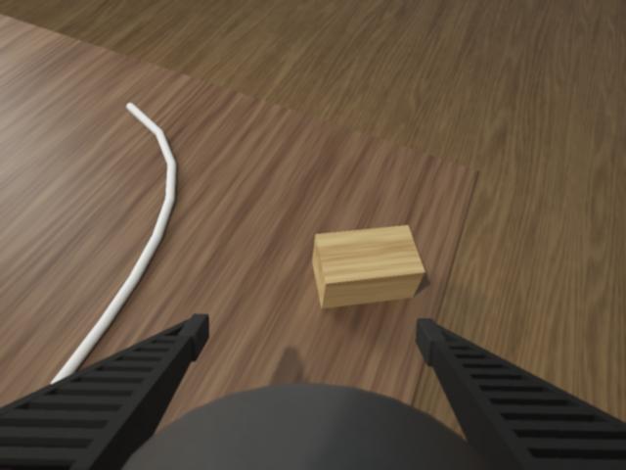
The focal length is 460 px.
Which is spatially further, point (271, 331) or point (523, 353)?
point (523, 353)

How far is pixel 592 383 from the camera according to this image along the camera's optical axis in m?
1.131

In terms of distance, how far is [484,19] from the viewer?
217.3 centimetres

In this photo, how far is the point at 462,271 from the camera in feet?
4.281

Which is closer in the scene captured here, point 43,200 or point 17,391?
point 17,391

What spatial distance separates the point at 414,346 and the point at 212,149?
0.196 m

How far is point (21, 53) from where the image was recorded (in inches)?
15.18

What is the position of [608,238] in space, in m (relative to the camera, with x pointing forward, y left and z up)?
(1.413, -0.918, -0.011)

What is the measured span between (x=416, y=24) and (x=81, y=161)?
2105mm

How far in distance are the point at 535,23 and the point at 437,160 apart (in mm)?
2293

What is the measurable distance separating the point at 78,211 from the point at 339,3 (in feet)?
7.201

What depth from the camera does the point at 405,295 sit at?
265 mm

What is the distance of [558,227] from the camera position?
1426 mm

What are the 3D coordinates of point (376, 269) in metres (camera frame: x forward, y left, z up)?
(0.245, -0.034, -0.019)

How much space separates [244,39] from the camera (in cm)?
194.0

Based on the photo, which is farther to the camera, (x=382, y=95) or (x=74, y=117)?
(x=382, y=95)

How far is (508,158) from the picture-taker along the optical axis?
1.602 meters

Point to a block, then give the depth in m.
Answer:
[366, 265], 0.246 m
